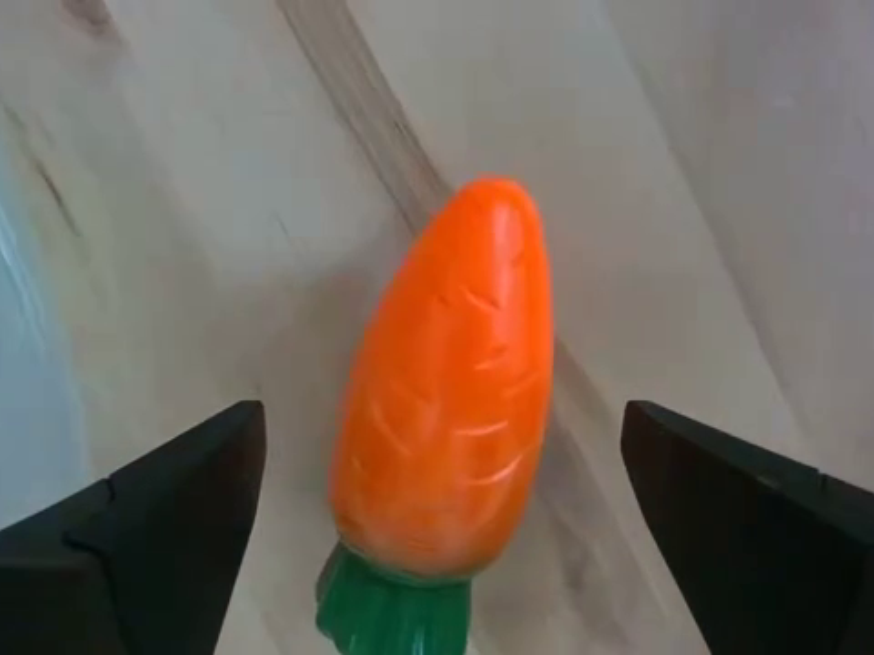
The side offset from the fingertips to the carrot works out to 5 mm left.
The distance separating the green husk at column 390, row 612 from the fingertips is 35 mm.
